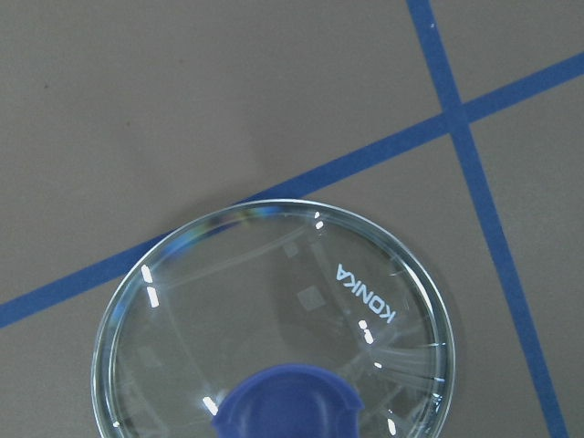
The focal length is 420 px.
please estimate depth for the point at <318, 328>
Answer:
approximately 8.3 inches
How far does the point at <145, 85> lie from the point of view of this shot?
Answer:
approximately 7.3 inches
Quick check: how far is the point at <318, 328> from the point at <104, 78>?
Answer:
approximately 5.9 inches
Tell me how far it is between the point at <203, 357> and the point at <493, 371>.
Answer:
approximately 6.1 inches
